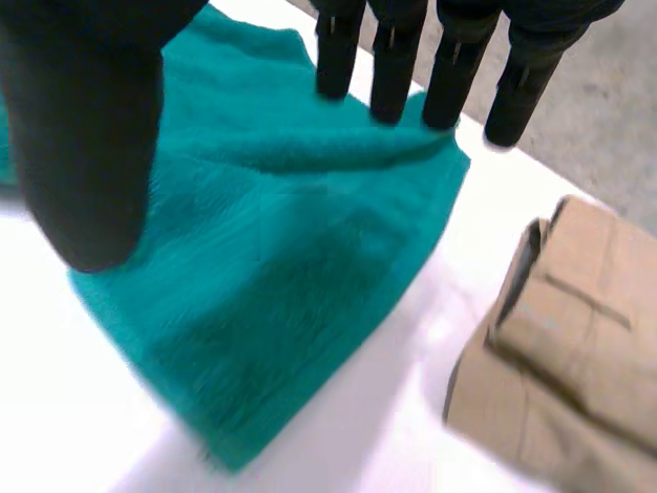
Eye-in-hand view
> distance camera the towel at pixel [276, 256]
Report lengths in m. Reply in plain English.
The towel at pixel [276, 256] lies at roughly 0.228 meters from the camera.
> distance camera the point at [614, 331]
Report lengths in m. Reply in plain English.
The point at [614, 331] lies at roughly 0.216 meters from the camera.
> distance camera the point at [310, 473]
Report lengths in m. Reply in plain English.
The point at [310, 473] lies at roughly 0.161 meters from the camera.
